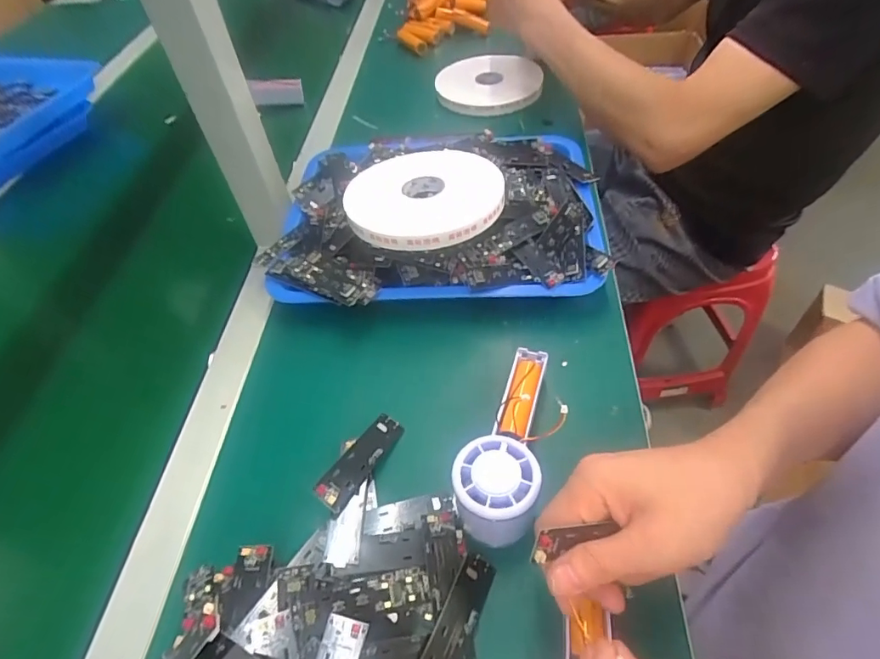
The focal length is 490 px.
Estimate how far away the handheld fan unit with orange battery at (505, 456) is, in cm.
36.6
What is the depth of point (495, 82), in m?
0.731
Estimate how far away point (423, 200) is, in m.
0.451
